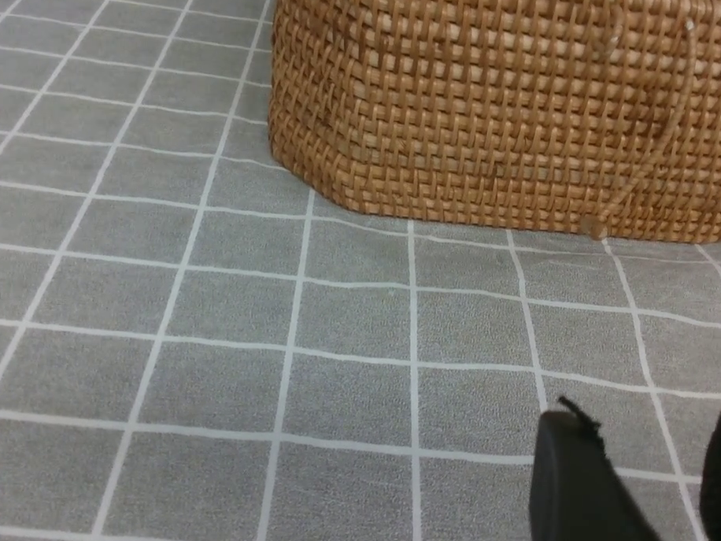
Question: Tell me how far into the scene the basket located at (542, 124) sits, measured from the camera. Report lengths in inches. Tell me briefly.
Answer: Depth: 11.9 in.

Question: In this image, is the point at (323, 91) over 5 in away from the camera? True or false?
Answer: true

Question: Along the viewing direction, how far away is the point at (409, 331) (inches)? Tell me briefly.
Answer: Around 11.1 in.

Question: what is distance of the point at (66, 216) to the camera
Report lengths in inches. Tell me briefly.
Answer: 12.1 in or so.

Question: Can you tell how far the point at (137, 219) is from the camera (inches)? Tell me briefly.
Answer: Estimated at 12.2 in.

